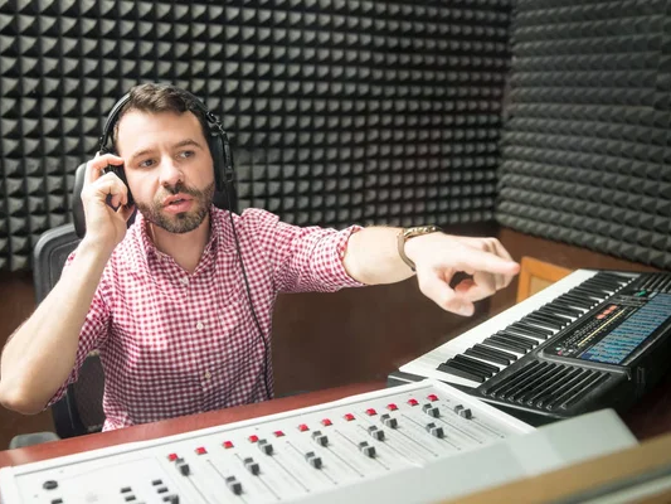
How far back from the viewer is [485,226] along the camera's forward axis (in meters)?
2.78

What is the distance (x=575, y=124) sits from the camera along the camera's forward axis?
238 cm

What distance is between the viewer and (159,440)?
0.77 m

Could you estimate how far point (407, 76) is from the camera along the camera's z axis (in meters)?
2.37

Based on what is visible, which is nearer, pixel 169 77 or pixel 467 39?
pixel 169 77

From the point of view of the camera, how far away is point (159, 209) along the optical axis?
4.00 feet

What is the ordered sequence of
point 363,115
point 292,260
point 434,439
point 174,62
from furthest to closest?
point 363,115, point 174,62, point 292,260, point 434,439

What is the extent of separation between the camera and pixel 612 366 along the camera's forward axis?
103 cm

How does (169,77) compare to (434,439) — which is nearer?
(434,439)

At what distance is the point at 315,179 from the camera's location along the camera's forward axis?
2.27 metres

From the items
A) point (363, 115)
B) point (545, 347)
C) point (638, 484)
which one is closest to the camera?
point (638, 484)

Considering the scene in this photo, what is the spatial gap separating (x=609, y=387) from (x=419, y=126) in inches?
65.3

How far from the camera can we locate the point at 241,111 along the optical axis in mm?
2073

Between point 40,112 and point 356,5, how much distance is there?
3.60 ft

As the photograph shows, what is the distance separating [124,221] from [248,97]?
3.46ft

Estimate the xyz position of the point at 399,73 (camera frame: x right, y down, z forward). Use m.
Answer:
(0.24, -0.66, 2.36)

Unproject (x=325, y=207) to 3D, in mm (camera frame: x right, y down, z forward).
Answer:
(-37, -163, 2318)

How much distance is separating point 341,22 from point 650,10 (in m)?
1.01

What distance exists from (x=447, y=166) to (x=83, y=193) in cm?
172

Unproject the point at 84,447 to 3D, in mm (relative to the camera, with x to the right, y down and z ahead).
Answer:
(-352, 275, 884)

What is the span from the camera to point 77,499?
0.64 metres

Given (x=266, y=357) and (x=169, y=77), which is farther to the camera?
(x=169, y=77)

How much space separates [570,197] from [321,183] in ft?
3.19
